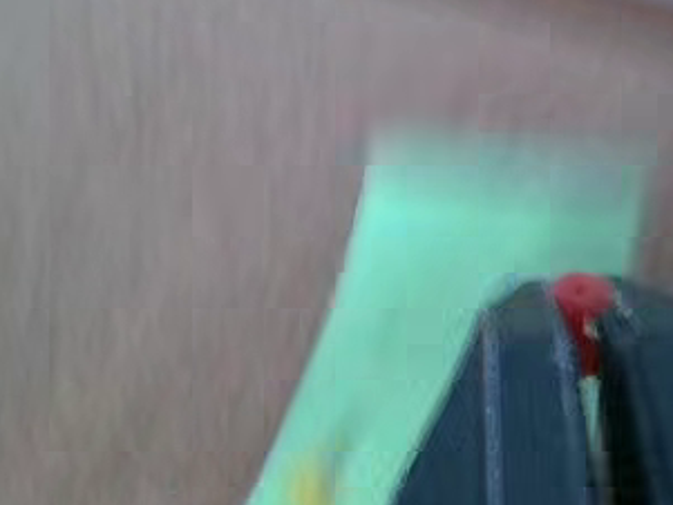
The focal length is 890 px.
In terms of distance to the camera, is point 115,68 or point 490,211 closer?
point 490,211

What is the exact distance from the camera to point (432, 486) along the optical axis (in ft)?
0.214

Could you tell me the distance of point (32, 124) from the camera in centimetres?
21.9

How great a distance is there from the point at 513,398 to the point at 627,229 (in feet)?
0.310

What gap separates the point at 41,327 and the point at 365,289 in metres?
0.064

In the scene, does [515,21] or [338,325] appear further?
[515,21]

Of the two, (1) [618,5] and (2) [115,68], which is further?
(2) [115,68]

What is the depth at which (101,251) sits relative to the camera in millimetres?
188

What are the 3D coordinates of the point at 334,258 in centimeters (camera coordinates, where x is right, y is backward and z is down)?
(0.0, -17.1, 0.1)

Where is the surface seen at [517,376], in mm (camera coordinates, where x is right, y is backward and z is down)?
(15, -73, 10)

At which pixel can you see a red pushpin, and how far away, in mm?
(577, 296), 90 mm

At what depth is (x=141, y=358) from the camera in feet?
0.553

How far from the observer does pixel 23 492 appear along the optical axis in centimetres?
15.8

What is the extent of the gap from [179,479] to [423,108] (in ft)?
0.296

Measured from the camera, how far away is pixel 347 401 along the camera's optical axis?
15.1 cm

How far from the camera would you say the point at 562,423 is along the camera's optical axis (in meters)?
0.067

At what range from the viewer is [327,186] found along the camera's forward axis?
18.3 cm

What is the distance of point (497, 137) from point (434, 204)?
2.1 centimetres
